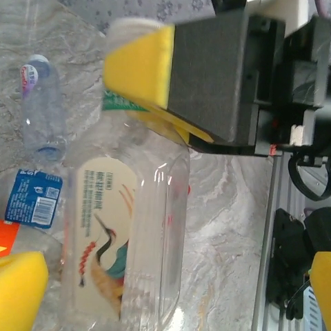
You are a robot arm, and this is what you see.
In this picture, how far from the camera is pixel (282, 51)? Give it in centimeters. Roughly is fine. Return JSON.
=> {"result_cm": 13}
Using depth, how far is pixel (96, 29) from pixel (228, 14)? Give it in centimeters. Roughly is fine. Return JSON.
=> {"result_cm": 58}
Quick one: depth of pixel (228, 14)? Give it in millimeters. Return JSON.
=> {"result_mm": 116}
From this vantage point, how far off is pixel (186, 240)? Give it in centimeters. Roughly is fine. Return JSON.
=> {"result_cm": 41}
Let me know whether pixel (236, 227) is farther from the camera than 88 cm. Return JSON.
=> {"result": false}
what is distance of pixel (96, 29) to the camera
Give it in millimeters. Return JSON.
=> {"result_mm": 610}
